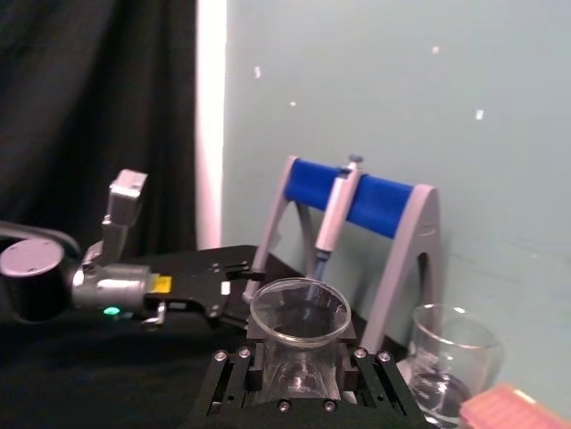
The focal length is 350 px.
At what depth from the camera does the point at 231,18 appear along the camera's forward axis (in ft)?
3.326

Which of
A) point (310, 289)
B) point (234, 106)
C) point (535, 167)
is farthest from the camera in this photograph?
point (234, 106)

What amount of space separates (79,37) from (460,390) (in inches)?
43.11

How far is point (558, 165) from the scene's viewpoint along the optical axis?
36.9 centimetres

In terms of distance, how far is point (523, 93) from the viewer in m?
0.391

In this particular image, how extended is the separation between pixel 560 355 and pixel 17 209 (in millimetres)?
1148

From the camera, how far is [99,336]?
0.524 m

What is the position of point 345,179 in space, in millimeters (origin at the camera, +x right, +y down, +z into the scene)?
(85, -48, 478)

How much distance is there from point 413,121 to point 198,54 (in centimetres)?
75.8

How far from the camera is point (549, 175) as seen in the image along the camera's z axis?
0.377 meters

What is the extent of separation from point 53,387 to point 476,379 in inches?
19.82

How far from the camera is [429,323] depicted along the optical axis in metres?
0.459

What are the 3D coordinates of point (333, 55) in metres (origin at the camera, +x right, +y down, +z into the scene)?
(0.094, -0.300, 0.661)

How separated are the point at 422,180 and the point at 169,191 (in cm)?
80.9

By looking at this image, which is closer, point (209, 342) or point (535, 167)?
point (535, 167)

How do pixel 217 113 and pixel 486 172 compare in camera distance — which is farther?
pixel 217 113

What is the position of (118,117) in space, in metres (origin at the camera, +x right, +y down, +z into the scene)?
(-0.462, -0.272, 0.978)

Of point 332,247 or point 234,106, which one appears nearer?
point 332,247

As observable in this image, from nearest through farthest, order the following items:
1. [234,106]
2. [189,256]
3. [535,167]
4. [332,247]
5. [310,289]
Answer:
[310,289]
[535,167]
[332,247]
[189,256]
[234,106]

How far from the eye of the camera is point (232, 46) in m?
1.026

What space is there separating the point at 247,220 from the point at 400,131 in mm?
586

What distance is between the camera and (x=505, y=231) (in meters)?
0.420

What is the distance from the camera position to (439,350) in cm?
39.1
